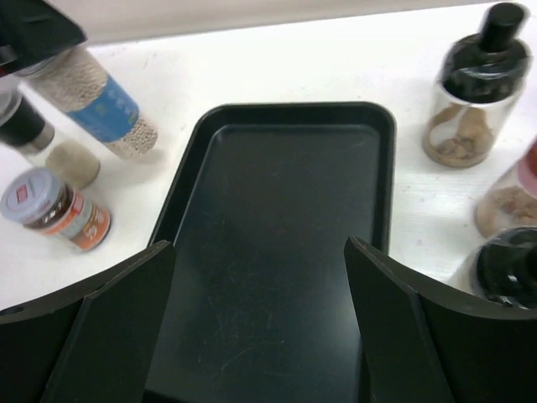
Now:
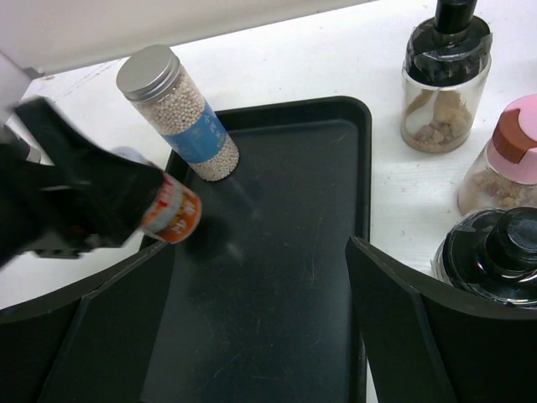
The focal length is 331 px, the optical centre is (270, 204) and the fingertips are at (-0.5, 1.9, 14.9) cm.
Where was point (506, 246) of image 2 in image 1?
out of view
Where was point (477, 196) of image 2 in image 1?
[494, 213]
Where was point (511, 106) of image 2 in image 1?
out of view
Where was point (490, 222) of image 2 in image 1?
[525, 238]
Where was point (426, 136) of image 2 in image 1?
[449, 150]
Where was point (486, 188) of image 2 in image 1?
[503, 206]
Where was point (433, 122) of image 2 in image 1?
[456, 136]
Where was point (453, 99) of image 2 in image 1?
[480, 116]
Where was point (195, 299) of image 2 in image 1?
[204, 290]
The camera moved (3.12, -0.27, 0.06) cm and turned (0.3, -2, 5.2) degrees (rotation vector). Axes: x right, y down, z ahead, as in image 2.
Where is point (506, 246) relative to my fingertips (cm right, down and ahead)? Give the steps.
Same point in image 1: out of view, so can't triangulate
Depth ~ 14.3 cm
Right of the camera ~ 10.4 cm
Down from the camera ~ 1.8 cm
Offset = (right, down, depth) - fingertips = (10.4, 1.8, 14.3) - (-0.5, 1.9, 14.9) = (10.9, -0.1, -0.6) cm
If I closed now, would that point be between the fingertips? no
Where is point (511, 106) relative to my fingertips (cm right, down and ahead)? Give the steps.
Same point in image 1: out of view, so can't triangulate
Depth ~ 20.6 cm
Right of the camera ~ 15.3 cm
Down from the camera ~ -6.2 cm
Offset = (right, down, depth) - fingertips = (15.3, -6.2, 20.6) - (-0.5, 1.9, 14.9) = (15.8, -8.1, 5.7) cm
If I closed now, would that point be between the fingertips? no
